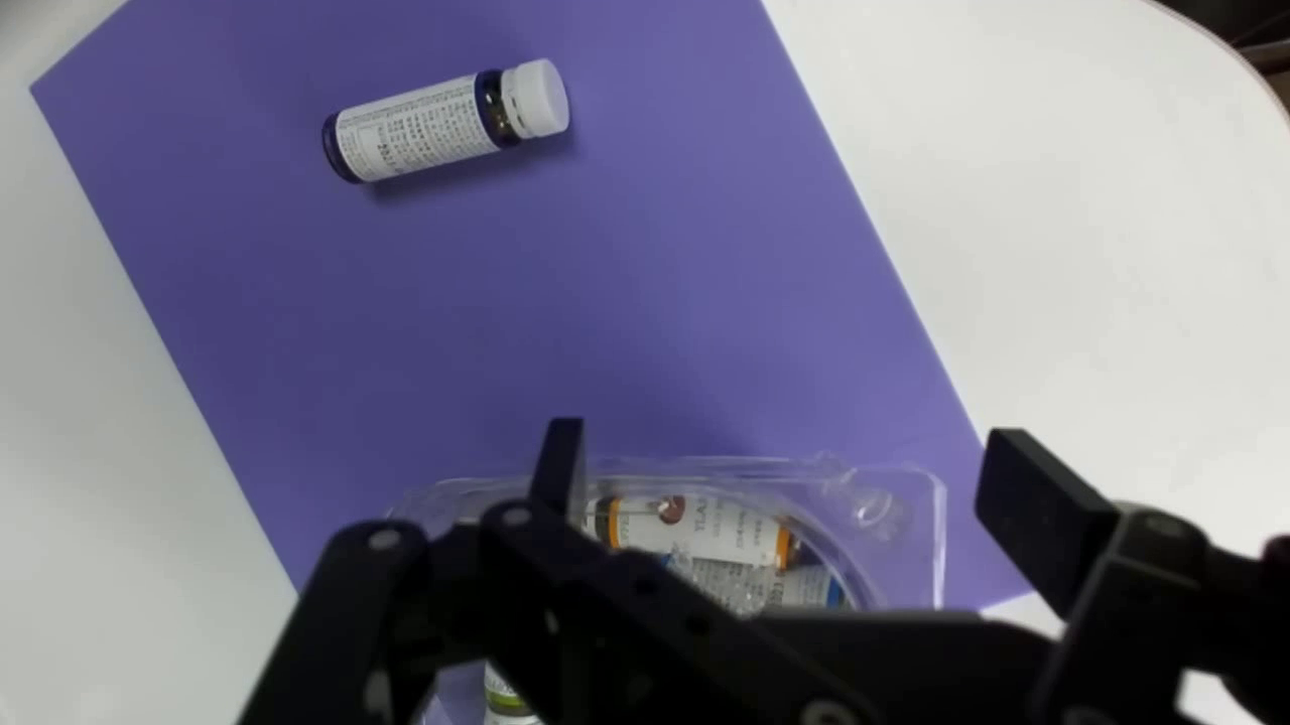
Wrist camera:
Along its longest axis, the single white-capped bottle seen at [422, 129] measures 0.081 metres.
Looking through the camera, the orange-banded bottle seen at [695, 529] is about 0.231 metres away.
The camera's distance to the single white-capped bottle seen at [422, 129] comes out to 0.233 metres.
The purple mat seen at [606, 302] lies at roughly 0.253 metres from the camera.
